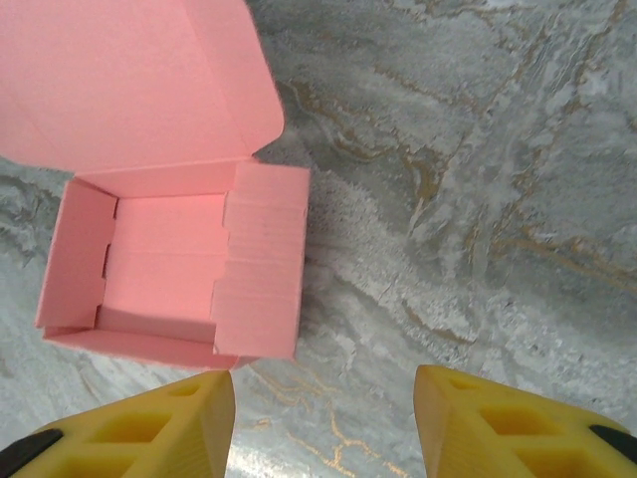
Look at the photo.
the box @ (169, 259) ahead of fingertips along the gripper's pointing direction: 17.0 cm
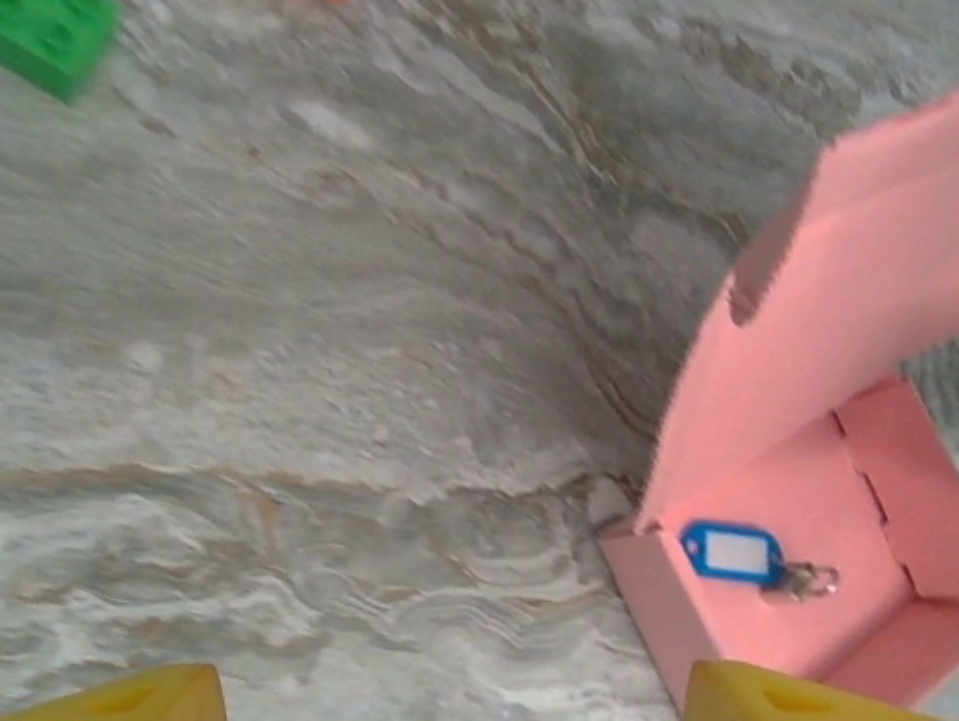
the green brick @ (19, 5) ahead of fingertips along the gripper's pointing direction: 20.3 cm
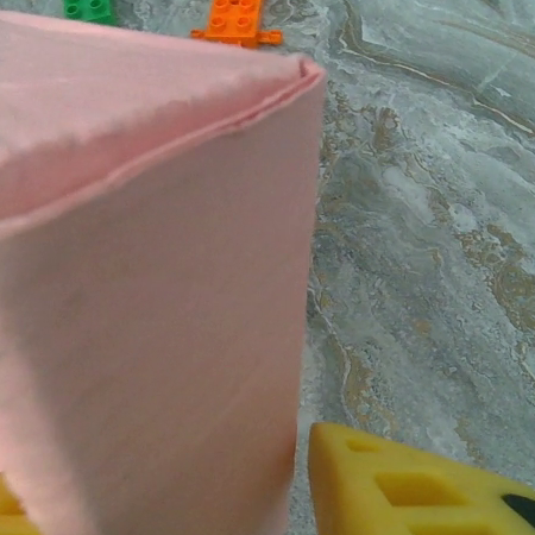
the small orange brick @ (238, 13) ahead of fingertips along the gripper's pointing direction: 26.5 cm
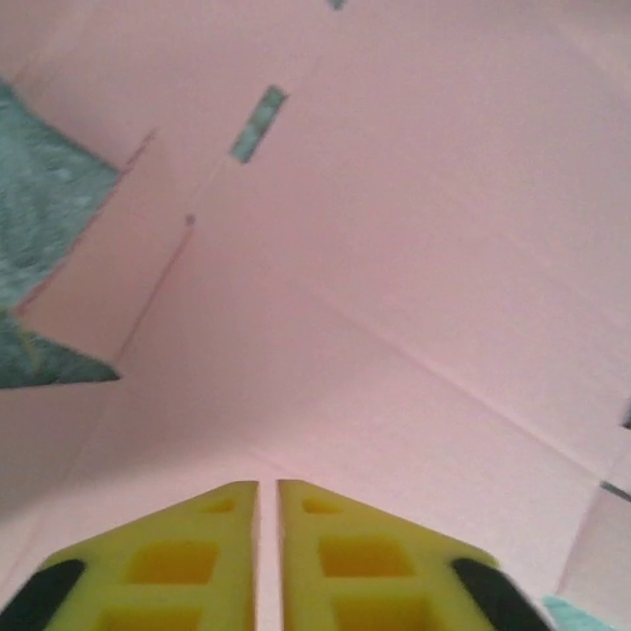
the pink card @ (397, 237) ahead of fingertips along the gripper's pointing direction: 6.4 cm
